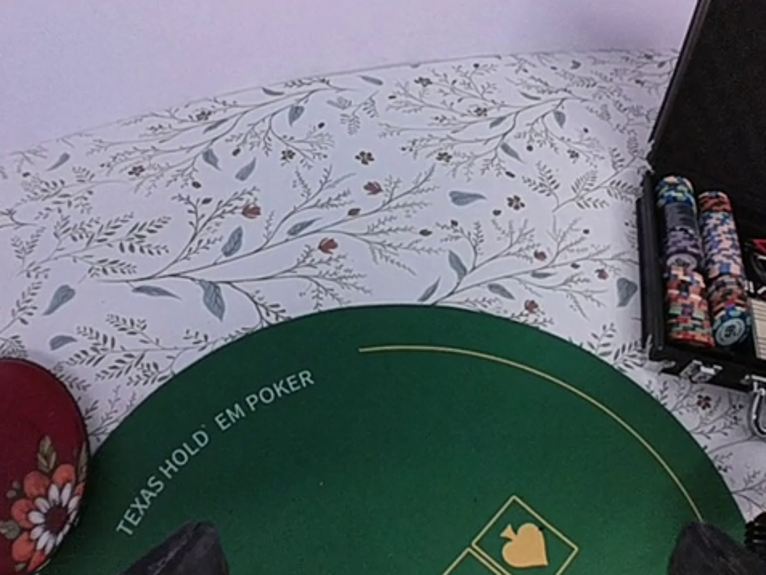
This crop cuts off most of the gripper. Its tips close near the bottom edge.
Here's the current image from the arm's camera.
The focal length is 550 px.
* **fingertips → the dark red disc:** 34 cm.
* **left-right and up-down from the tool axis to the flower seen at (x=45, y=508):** 25 cm to the left / 15 cm down.
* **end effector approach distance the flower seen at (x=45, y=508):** 11 cm.
